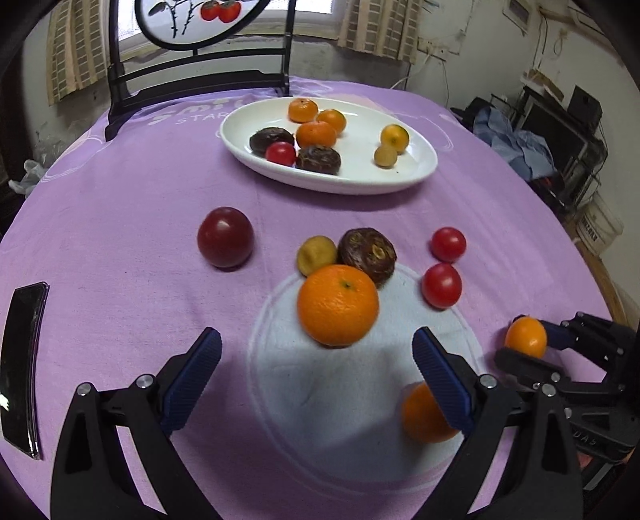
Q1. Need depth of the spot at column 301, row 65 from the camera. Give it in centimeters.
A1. roughly 79.7 cm

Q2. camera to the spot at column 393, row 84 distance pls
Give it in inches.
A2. roughly 35.7 in

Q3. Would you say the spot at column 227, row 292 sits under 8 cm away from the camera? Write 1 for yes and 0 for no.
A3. 0

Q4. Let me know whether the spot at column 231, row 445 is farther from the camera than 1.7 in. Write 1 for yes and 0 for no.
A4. 1

